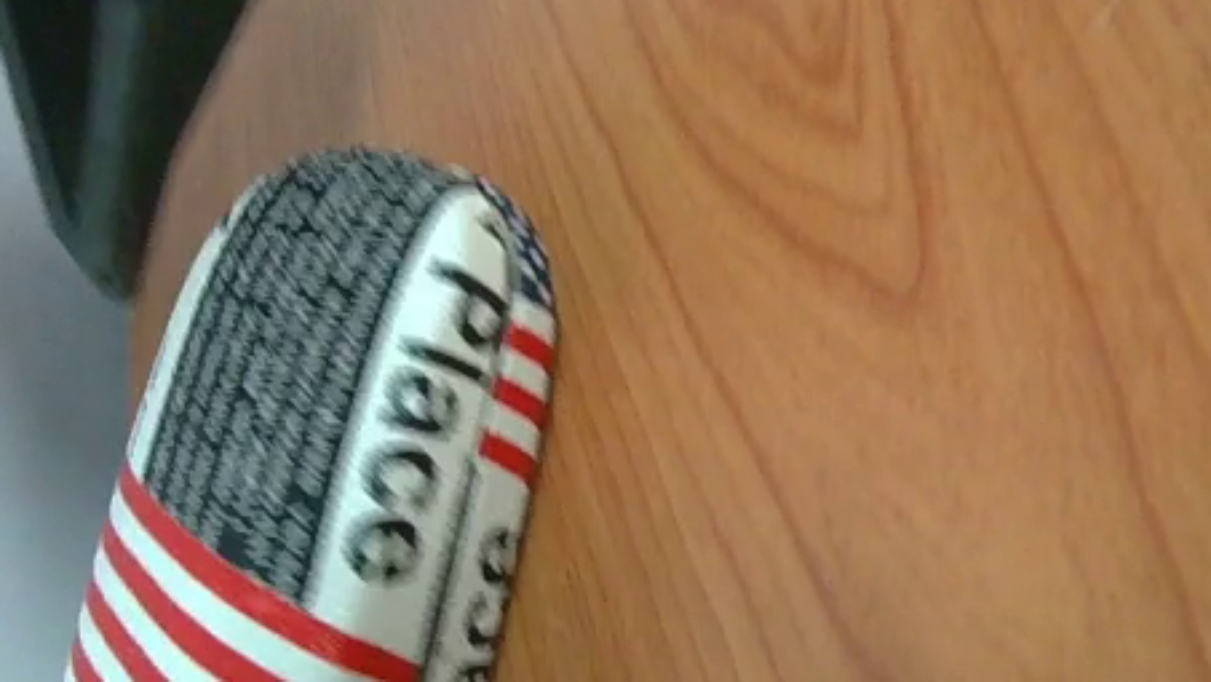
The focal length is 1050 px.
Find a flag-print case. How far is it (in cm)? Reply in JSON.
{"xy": [282, 667], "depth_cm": 12.7}
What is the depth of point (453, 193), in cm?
14.3
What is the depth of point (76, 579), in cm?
26.0
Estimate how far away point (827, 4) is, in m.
0.141
